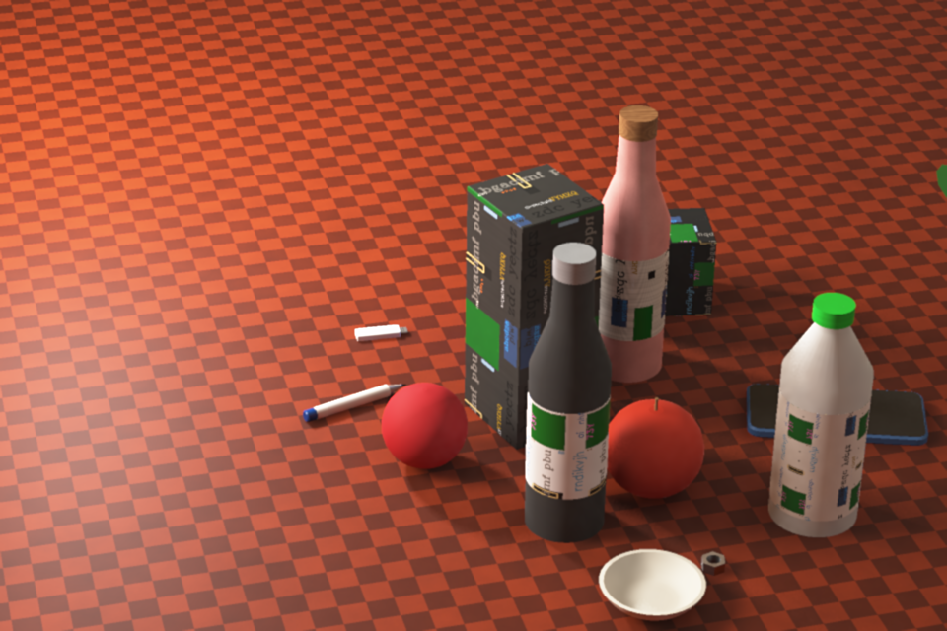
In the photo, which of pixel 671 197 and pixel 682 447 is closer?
pixel 682 447

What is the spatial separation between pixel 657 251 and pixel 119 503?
468mm

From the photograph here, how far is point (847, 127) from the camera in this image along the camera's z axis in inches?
92.32

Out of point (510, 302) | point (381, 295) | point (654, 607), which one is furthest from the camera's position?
point (381, 295)

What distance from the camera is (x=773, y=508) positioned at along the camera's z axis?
177.7cm

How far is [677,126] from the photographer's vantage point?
7.685 feet

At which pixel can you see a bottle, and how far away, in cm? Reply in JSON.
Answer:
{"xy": [822, 425], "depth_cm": 171.2}

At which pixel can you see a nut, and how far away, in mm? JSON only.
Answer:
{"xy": [713, 563], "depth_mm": 1733}

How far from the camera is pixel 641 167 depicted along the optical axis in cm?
185.5

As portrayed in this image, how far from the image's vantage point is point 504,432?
1865mm

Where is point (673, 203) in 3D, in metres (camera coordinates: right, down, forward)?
(0.187, -0.105, 2.206)

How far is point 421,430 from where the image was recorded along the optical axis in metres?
1.791

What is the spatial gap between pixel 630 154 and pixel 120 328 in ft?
1.543

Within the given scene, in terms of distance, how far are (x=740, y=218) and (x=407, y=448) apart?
52.2cm

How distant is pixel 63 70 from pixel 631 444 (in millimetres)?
930

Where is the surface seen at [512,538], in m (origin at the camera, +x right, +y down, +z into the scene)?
(0.029, 0.166, 1.758)

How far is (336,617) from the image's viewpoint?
5.497 ft

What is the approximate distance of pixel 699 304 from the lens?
2.028 metres

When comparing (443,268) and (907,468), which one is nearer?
(907,468)
